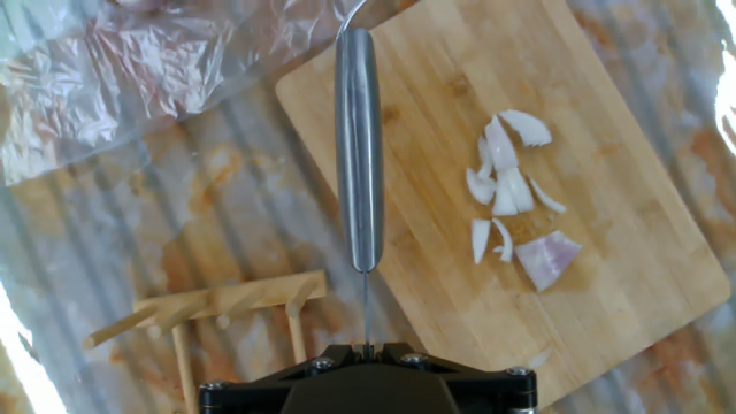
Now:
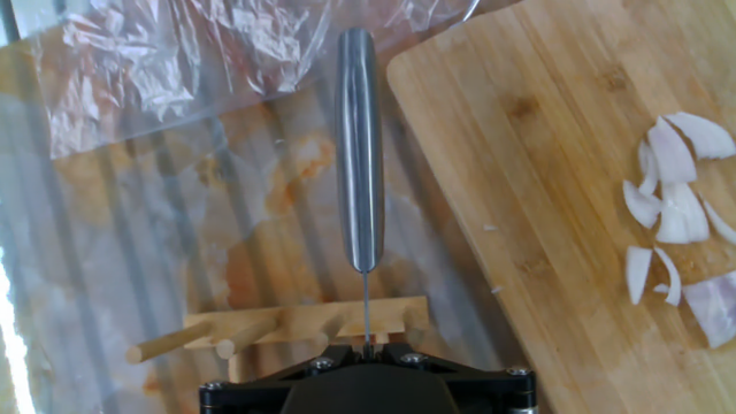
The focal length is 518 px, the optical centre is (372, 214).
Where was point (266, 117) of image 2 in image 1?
[180, 135]
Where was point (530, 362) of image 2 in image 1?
[404, 313]
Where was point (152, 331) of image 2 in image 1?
[110, 315]
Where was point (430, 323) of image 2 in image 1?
[329, 290]
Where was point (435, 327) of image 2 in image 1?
[333, 291]
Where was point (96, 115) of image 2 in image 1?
[38, 145]
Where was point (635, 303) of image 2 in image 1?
[477, 262]
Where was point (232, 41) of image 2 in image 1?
[145, 74]
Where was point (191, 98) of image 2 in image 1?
[116, 124]
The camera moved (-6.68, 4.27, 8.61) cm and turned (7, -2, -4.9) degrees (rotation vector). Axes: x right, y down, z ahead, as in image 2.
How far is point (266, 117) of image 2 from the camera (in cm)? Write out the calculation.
In image 1: (180, 135)
Lens distortion: small
Corrected for the turn = (180, 135) rotated by (-7, 2, 4.9) degrees = (207, 184)
Parallax in y = 184 - 117 = 67 px
Pixels from centre = 184 - 214 = -30 px
Depth = (focal length * move down - pixels from centre * move ahead) / parallax = (518 * 4.27 - (-30) * 8.61) / 67 = (2211.86 - (-258.3)) / 67 = 2470.16 / 67 = 36.9 cm
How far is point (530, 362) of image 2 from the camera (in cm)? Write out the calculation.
In image 1: (404, 313)
Lens distortion: small
Corrected for the turn = (404, 313) rotated by (-7, 2, 4.9) degrees = (412, 384)
Parallax in x = 412 - 530 = -118 px
Pixels from centre = 412 - 372 = 40 px
Depth = (focal length * move right - pixels from centre * move ahead) / parallax = (518 * (-6.68) - 40 * 8.61) / (-118) = (-3460.24 - 344.4) / (-118) = -3804.64 / (-118) = 32.2 cm
